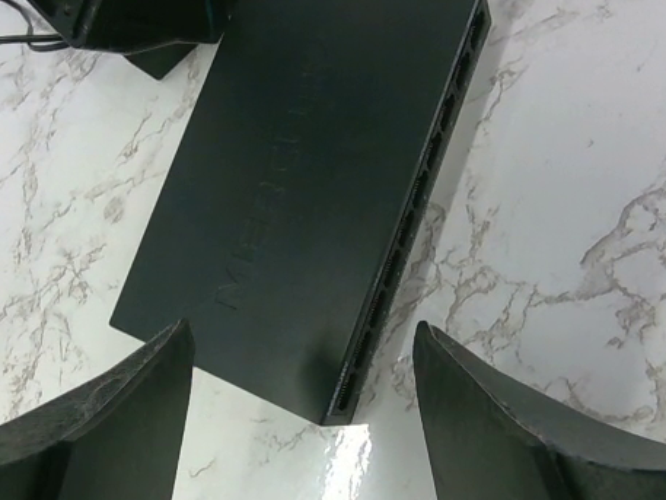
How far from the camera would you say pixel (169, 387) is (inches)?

4.8 inches

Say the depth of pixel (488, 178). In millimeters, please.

202 millimeters

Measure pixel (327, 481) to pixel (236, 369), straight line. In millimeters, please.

51 millimeters

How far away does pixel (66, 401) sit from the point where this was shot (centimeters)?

9.3 centimeters

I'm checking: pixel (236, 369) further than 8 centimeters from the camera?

yep

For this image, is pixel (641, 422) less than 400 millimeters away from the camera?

yep

